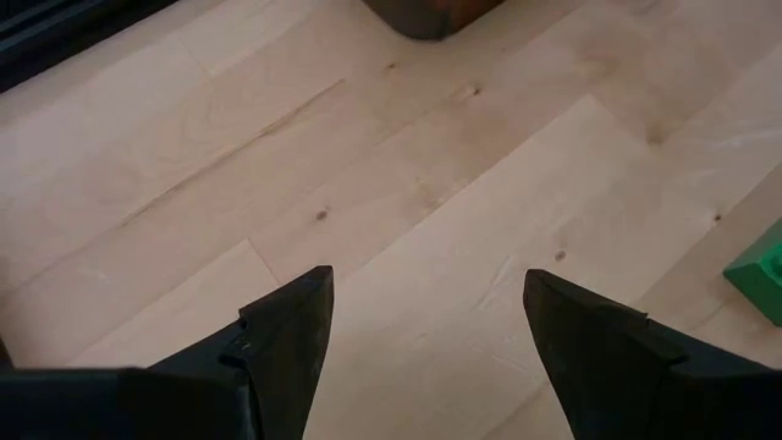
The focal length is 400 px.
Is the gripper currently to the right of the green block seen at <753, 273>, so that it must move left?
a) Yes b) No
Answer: b
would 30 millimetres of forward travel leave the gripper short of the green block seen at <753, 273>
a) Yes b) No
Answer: a
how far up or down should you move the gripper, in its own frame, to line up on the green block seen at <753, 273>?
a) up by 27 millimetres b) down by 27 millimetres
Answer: b
